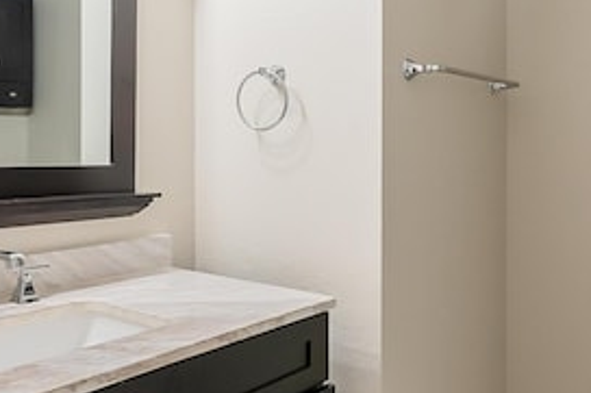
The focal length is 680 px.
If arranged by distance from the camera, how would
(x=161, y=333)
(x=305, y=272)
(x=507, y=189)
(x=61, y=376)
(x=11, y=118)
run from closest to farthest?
(x=61, y=376)
(x=161, y=333)
(x=11, y=118)
(x=305, y=272)
(x=507, y=189)

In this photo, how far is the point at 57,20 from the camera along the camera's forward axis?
1580mm

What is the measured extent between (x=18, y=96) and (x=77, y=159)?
0.21 m

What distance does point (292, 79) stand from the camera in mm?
1767

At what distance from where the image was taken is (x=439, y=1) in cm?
189

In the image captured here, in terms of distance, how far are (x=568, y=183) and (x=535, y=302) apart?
0.40m

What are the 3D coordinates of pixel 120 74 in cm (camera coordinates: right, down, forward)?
(-46, -32, 172)

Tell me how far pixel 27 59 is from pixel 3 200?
35 centimetres

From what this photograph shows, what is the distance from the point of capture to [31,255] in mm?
1540

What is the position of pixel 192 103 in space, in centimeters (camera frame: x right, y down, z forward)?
(-31, -27, 197)

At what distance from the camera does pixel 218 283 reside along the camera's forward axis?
1693 mm

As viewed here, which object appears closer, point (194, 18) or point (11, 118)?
point (11, 118)

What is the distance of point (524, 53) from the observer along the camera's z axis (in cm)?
232

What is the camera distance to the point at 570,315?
7.58 ft

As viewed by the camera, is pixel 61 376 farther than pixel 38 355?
No

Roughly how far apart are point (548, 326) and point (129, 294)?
1.44 metres

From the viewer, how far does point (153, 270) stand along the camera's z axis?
182 cm

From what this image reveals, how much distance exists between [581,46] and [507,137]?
35 cm

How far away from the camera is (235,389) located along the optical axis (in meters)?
1.28

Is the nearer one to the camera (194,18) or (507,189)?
(194,18)

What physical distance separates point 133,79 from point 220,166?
0.36 metres

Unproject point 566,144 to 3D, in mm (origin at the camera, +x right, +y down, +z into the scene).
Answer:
(839, -169, 2280)

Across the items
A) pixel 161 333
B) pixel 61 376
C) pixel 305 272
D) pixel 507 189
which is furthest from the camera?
pixel 507 189
